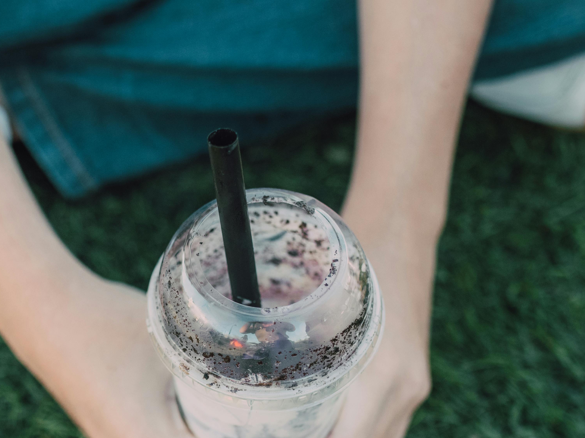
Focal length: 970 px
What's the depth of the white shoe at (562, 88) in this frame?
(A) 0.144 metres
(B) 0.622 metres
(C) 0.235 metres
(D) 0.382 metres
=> (B) 0.622 metres
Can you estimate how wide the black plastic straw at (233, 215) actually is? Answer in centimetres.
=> 1.0 centimetres
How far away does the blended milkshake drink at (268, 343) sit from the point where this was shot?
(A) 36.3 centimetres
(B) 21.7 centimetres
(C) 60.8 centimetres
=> (A) 36.3 centimetres
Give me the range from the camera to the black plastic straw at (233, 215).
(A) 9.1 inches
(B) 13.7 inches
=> (B) 13.7 inches
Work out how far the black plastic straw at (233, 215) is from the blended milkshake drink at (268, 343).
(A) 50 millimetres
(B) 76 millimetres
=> (A) 50 millimetres
